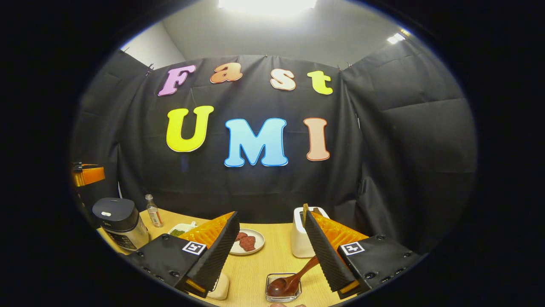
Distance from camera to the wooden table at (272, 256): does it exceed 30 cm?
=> Yes.
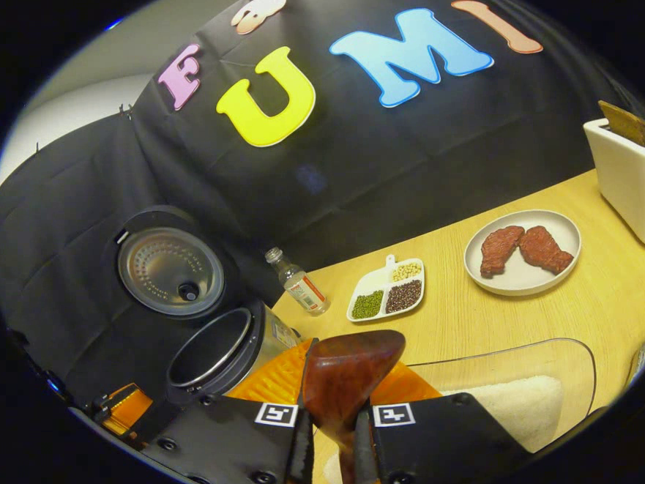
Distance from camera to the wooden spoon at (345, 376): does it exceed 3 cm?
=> Yes.
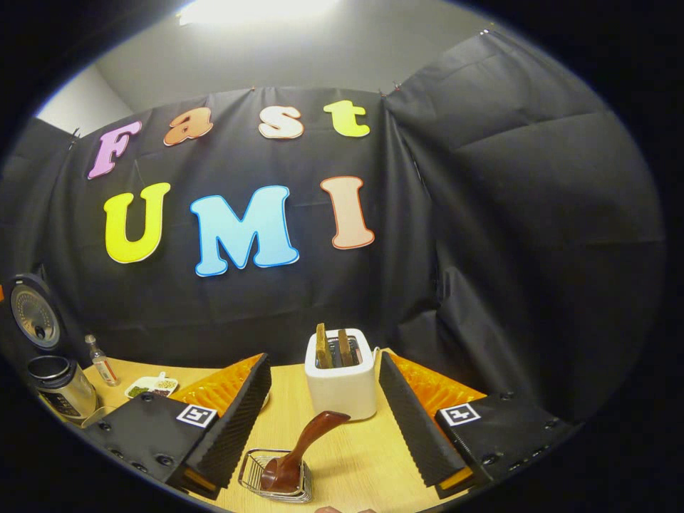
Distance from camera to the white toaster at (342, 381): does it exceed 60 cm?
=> No.
